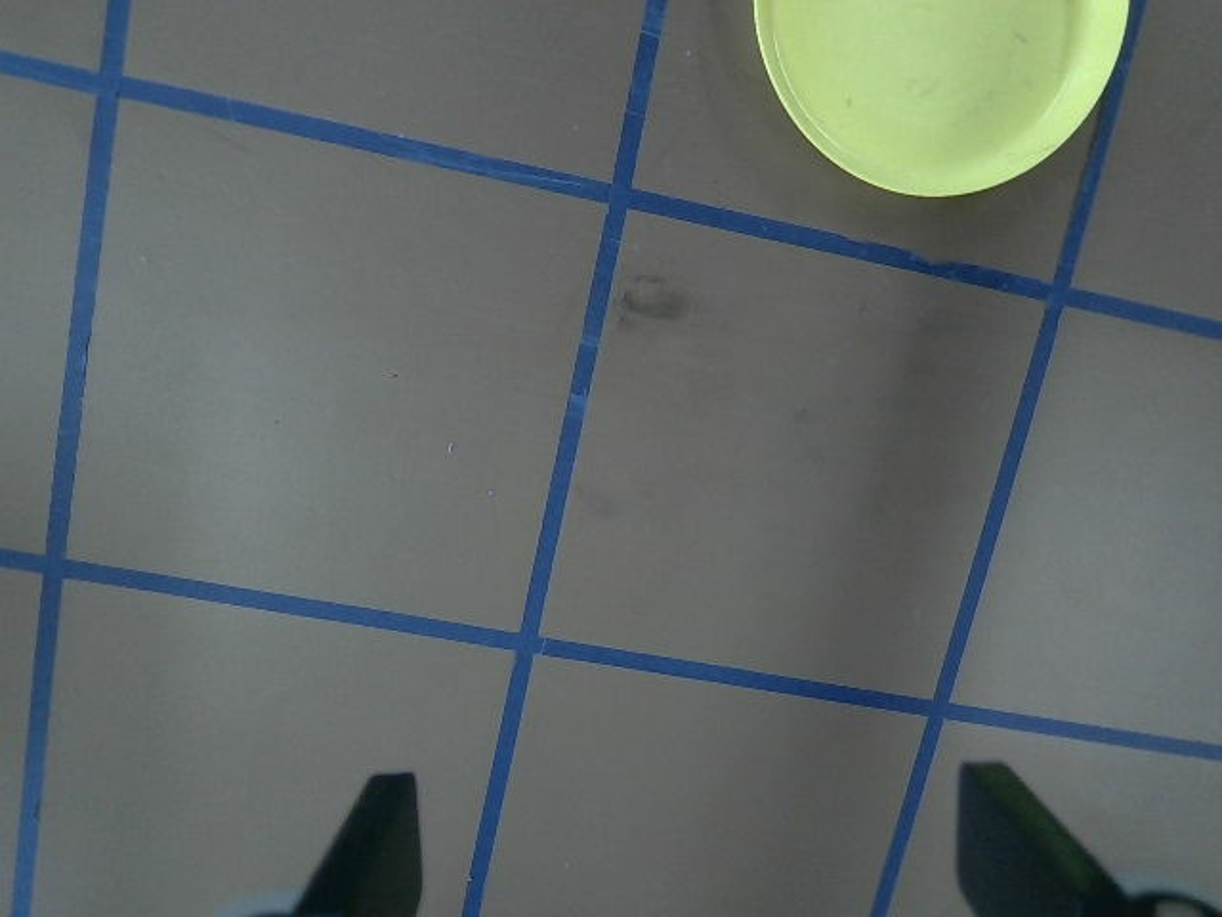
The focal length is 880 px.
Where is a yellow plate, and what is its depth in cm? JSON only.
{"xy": [936, 85], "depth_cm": 43.6}
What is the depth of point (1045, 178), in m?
0.45
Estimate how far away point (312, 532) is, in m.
0.46
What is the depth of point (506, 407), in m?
0.45
